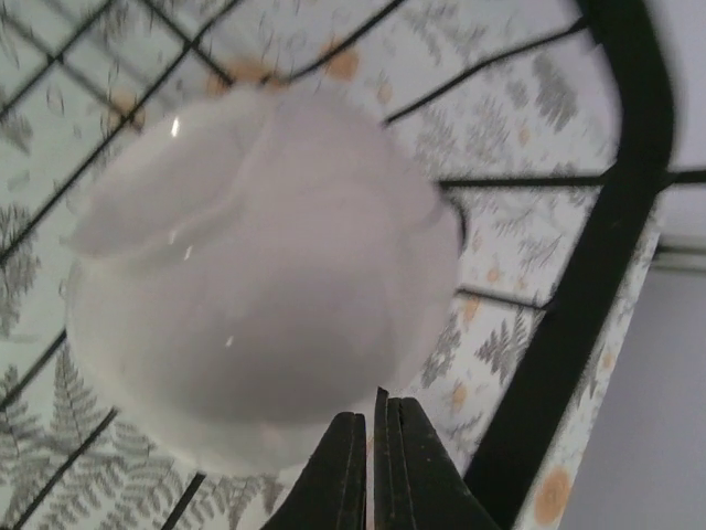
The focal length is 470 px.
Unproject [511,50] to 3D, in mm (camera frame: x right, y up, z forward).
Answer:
(101, 136, 299)

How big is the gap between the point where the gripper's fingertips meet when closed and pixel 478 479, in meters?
0.024

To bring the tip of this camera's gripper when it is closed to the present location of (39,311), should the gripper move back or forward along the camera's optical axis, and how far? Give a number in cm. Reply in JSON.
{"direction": "forward", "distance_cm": 7.9}

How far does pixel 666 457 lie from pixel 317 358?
0.412 metres

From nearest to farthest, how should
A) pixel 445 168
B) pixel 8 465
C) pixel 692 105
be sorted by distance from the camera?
pixel 8 465
pixel 445 168
pixel 692 105

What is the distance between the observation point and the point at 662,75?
0.105 metres

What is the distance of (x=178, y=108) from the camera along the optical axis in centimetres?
19.4

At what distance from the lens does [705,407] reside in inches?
15.22

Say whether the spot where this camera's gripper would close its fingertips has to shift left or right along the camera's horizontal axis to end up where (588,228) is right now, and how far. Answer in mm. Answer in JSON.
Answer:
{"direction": "right", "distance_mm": 53}

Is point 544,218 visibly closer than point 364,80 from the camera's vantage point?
No

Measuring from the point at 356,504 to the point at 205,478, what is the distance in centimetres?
18.2

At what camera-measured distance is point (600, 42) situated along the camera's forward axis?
0.348 ft

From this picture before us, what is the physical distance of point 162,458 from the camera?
204 mm

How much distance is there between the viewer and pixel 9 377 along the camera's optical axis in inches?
6.74

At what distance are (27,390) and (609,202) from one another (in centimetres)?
20.2

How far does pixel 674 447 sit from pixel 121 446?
0.421 m

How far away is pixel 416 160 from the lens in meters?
0.265

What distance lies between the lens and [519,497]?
0.089 m

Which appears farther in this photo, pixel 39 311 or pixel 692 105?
pixel 692 105

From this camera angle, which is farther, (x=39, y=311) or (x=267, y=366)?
(x=39, y=311)

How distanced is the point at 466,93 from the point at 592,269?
0.204 metres

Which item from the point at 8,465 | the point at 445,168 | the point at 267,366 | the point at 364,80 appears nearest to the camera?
the point at 267,366

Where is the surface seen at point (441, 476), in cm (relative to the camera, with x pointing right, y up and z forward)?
(1.2, -2.8, 6.1)

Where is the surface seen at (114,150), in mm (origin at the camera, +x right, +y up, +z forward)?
(-92, 44, 184)

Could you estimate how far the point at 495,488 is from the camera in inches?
3.63

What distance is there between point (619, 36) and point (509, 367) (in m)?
0.259

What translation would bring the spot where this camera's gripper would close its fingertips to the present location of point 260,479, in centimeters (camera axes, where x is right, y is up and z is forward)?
(-4.8, -7.0, 13.5)
